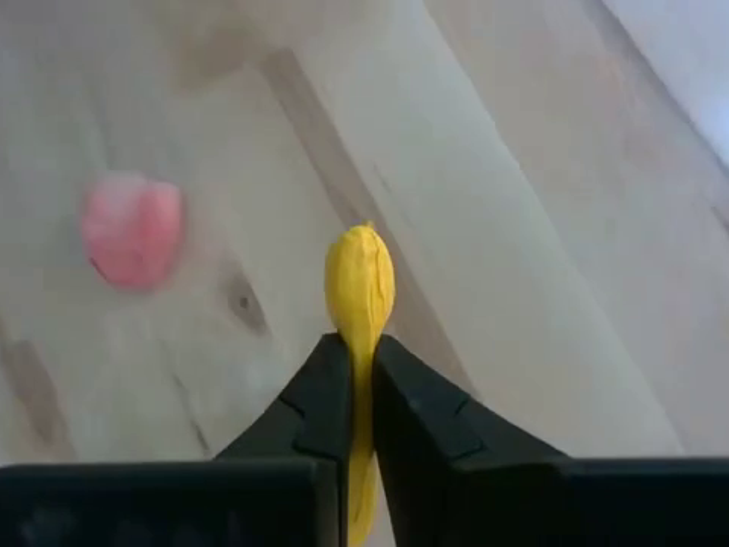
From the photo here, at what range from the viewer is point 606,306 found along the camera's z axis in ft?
0.481

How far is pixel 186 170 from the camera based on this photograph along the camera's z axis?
0.144 meters

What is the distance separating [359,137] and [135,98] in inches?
2.77

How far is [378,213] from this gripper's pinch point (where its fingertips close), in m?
0.051

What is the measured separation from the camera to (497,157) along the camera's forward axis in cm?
15.0

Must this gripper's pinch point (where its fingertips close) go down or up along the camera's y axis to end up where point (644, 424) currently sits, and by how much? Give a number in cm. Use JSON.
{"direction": "down", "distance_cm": 2.4}

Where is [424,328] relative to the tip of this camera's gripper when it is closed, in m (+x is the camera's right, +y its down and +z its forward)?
(0.016, -0.002, 0.033)

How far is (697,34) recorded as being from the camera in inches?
6.26

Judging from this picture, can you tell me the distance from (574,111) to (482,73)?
0.030 meters

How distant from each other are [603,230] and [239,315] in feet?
0.356

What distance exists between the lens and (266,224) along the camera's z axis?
0.144 meters

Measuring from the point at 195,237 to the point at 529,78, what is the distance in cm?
11.2

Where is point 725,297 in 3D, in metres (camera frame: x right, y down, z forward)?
(0.102, 0.007, 0.149)

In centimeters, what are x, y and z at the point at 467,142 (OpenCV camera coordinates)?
(3.0, -3.9, 15.0)

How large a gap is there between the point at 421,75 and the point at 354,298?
0.087 m

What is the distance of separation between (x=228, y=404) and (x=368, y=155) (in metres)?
0.083

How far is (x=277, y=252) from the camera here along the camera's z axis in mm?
143

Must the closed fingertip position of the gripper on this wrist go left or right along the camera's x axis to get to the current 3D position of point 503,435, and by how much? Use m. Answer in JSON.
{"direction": "right", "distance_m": 0.017}

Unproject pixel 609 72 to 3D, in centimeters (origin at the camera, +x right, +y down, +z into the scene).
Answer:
(7.4, -6.1, 15.6)

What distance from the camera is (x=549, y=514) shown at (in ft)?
0.135

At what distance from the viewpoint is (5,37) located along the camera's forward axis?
146 millimetres

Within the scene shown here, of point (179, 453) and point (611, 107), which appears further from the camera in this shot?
point (611, 107)

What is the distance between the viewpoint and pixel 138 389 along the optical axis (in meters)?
0.136
